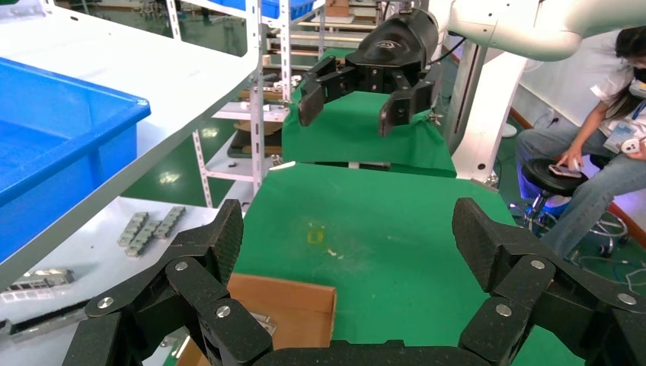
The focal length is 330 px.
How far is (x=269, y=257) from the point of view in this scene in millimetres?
622

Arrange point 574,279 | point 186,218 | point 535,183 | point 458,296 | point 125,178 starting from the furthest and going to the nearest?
point 535,183 → point 186,218 → point 458,296 → point 125,178 → point 574,279

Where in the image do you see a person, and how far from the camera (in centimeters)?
[601,152], 175.0 centimeters

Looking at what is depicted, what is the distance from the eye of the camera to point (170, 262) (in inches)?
4.21

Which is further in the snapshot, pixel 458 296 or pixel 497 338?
pixel 458 296

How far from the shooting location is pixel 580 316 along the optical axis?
94mm

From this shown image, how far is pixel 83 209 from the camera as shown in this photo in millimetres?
289

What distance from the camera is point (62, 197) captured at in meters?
0.27

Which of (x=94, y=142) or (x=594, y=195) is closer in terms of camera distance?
(x=94, y=142)

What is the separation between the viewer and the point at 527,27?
507mm

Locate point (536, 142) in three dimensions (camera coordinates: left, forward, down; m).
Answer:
(-1.260, 1.949, -0.262)

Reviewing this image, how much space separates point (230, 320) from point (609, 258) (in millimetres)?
2502

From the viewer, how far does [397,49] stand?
0.33m

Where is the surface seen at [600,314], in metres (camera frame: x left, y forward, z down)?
(-0.076, 0.090, 0.035)

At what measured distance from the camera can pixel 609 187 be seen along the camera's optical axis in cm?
147.4

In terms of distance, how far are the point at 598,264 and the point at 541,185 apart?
63.3cm

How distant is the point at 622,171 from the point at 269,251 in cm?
169.0

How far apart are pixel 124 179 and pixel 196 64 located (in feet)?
1.23
